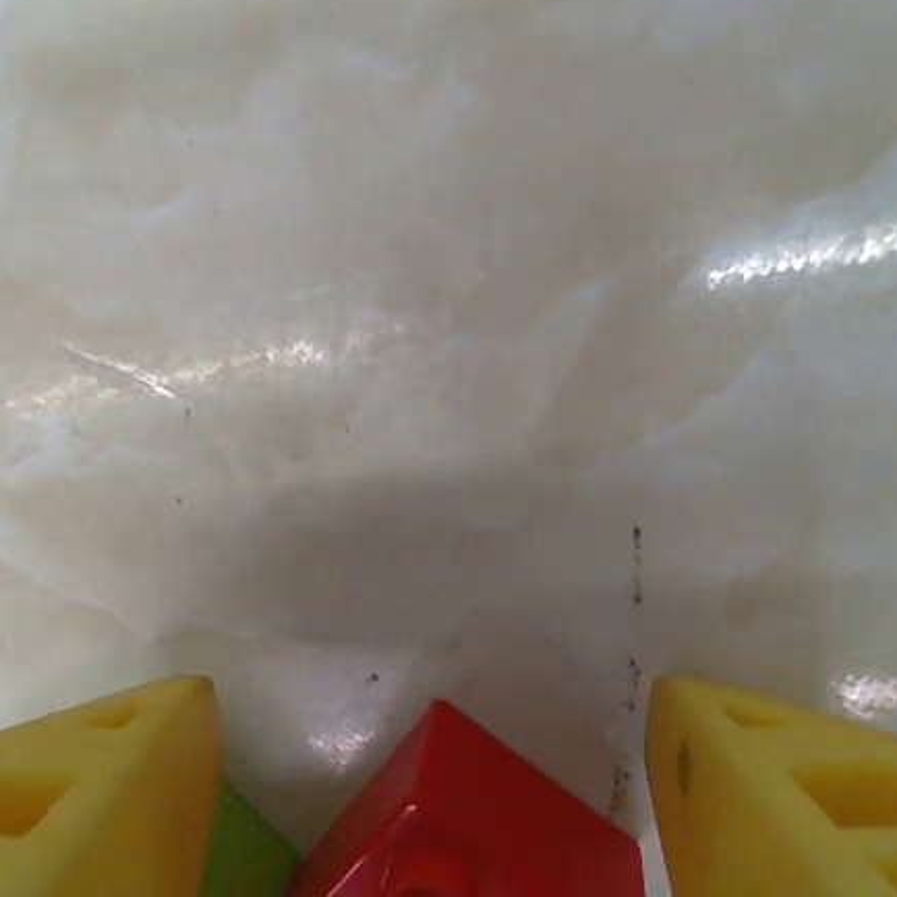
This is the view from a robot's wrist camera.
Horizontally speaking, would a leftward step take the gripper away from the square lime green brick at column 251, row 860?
No.
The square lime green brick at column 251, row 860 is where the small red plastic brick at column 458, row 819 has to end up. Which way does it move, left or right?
left
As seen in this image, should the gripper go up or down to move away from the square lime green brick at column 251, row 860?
up
